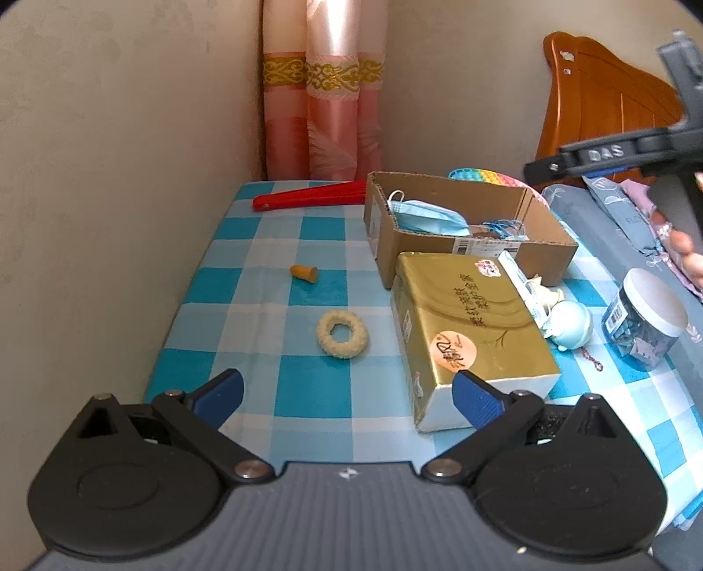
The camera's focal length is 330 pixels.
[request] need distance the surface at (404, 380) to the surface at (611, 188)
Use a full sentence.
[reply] Measured in 3D, the distance from the surface at (404, 380) to the surface at (611, 188) is 1108mm.
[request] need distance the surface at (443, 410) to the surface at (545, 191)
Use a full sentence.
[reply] Measured in 3D, the distance from the surface at (443, 410) to the surface at (545, 191) is 1100mm.
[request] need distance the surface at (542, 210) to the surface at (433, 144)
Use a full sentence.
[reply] Measured in 3D, the distance from the surface at (542, 210) to the surface at (433, 144) is 855mm.
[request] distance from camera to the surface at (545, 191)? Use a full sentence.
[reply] The depth of the surface at (545, 191) is 967mm.
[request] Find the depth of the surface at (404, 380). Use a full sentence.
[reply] The surface at (404, 380) is at a depth of 239mm.
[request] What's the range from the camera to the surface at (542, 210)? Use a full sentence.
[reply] Along the camera's viewing axis, the surface at (542, 210) is 352mm out.
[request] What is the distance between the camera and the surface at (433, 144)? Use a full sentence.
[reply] The depth of the surface at (433, 144) is 1084mm.
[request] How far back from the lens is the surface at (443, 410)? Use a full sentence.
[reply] Seen from the camera, the surface at (443, 410) lies at a depth of 185mm.
